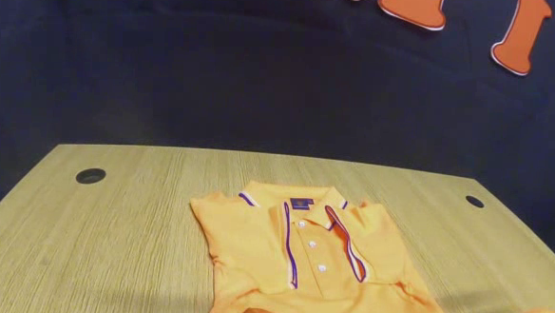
> How far is pixel (263, 180) from me, looking through this camera in millimetres? Just the number.
546
> Pixel (259, 90) is how far from pixel (227, 94) in millimetres? Just the number.
62
> Tell me if pixel (436, 213) is beyond 1000 millimeters from the camera.
No.
> What's the length of the vector from pixel (86, 55) to pixel (353, 290) in millimetres? Just the number.
647
> Which is closest to the camera between pixel (512, 298) and pixel (86, 55)?
pixel (512, 298)
